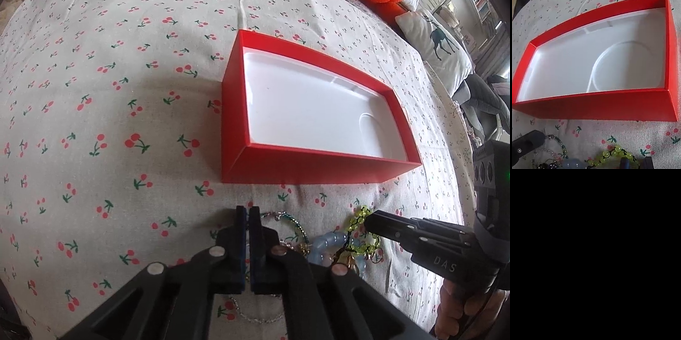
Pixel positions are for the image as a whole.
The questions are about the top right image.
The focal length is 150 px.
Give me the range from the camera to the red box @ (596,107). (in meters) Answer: Estimated at 0.106 m.
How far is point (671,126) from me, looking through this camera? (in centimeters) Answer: I'd estimate 10.2 cm.
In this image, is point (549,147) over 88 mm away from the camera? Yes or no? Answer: yes
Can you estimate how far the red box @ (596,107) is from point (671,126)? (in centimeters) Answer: I get 5.8 cm.
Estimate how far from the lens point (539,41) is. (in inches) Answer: The depth is 7.6 in.
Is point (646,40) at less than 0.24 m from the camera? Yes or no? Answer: yes
